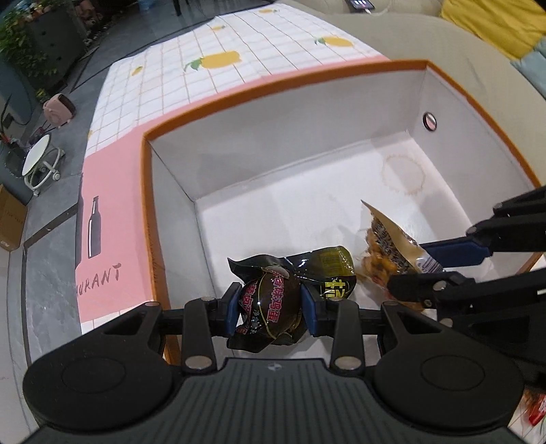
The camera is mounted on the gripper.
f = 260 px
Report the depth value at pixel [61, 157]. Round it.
Roughly 102 cm from the viewpoint.
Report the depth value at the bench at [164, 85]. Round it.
Roughly 41 cm from the viewpoint.
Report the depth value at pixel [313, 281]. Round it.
Roughly 16 cm from the viewpoint.
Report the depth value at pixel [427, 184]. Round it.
Roughly 25 cm from the viewpoint.
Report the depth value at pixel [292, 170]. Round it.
Roughly 28 cm from the viewpoint.
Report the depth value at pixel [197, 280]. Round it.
Roughly 20 cm from the viewpoint.
